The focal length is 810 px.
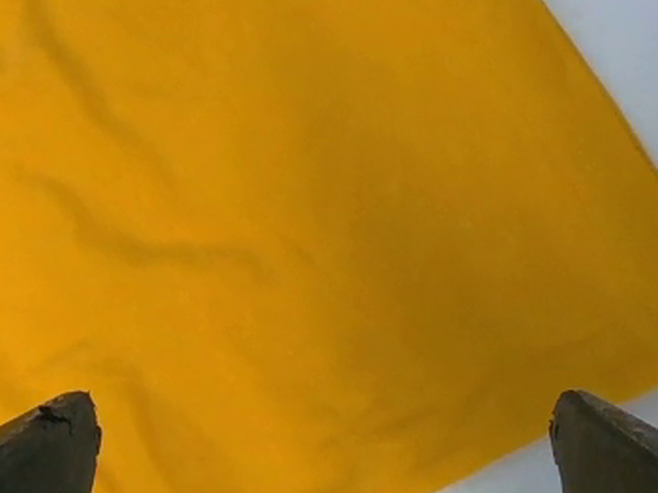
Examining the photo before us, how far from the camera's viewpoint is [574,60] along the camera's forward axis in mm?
240

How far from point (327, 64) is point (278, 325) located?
0.088m

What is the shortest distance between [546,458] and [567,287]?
0.050 m

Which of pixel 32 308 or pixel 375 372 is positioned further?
pixel 32 308

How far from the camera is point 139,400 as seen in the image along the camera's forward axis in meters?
0.294

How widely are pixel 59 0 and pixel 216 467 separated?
0.192 m

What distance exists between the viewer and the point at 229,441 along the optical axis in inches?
10.93

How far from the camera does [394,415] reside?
0.834 ft

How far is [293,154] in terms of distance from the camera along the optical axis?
27.7 cm

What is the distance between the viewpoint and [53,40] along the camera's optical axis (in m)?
0.326

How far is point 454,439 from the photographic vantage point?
24.6 centimetres

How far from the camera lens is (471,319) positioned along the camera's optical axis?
24.6cm

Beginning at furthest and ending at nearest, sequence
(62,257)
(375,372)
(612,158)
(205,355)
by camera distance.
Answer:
(62,257)
(205,355)
(375,372)
(612,158)

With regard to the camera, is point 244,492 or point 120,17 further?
point 120,17

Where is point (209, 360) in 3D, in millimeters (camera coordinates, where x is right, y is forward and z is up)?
(-42, 283, -40)

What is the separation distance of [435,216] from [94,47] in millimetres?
153

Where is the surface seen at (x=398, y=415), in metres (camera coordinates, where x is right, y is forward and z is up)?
(0.022, 0.253, -0.054)

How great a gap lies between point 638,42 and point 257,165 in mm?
125

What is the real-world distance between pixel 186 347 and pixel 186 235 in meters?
0.040

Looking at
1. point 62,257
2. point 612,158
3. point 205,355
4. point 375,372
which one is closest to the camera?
point 612,158

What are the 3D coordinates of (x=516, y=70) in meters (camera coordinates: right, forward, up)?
(0.056, 0.247, 0.052)

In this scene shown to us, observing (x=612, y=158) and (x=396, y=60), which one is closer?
(x=612, y=158)

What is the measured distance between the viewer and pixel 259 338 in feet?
0.904
